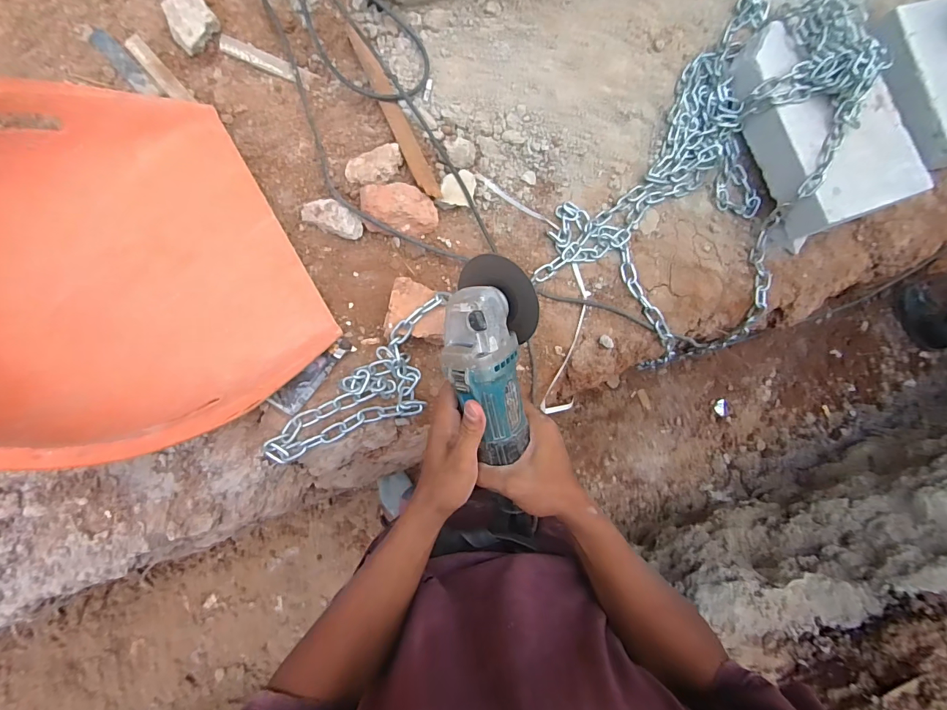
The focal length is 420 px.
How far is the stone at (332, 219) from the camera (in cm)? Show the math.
Edge pixels: (302, 205), (362, 235)
Physical size ≈ 9.8 cm
Apparent size = √((362 - 302)² + (235 - 205)²) = 67 px
Depth = focal length × physical size / apparent size = 420 × 9.8 / 67 = 61.4 cm
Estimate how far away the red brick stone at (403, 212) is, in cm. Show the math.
Edge pixels: (361, 187), (438, 225)
Physical size ≈ 12.6 cm
Apparent size = √((438 - 361)² + (225 - 187)²) = 86 px
Depth = focal length × physical size / apparent size = 420 × 12.6 / 86 = 61.5 cm
